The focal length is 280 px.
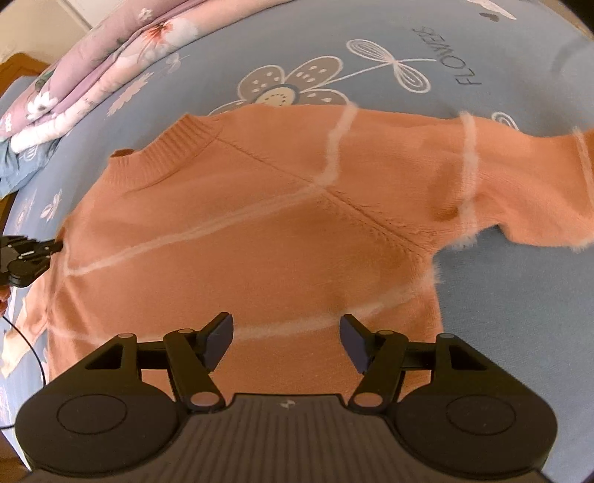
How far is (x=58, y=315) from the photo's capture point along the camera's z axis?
0.867ft

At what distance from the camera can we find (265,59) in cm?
31.0

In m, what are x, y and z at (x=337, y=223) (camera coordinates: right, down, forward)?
(0.032, -0.021, 0.180)

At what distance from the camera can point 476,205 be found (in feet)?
0.477

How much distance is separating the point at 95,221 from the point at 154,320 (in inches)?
7.47

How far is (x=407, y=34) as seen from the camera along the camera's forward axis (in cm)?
23.8

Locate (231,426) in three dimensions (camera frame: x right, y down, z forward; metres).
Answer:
(-0.012, 0.035, 0.048)

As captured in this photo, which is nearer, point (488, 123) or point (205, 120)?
point (488, 123)

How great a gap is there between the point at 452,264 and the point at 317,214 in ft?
0.314

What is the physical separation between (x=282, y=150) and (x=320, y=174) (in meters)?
0.046

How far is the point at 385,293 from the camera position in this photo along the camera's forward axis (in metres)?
0.154

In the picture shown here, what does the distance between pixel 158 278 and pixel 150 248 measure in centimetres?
3.5

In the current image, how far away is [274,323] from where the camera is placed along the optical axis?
174mm

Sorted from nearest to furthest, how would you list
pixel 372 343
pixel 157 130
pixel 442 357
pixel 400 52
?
1. pixel 442 357
2. pixel 372 343
3. pixel 400 52
4. pixel 157 130

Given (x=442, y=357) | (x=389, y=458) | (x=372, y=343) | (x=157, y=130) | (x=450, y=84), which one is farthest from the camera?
(x=157, y=130)

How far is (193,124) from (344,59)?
0.184m

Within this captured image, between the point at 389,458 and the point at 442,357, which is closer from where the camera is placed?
the point at 389,458

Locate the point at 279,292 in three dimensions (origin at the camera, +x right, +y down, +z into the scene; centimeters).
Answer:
(-0.6, 2.4, 17.9)

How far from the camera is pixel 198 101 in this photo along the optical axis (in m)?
0.324

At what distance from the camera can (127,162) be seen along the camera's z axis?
270 mm

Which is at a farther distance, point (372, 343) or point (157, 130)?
point (157, 130)

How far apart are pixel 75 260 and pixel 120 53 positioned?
1.813 feet

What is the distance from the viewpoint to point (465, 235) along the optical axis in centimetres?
14.3
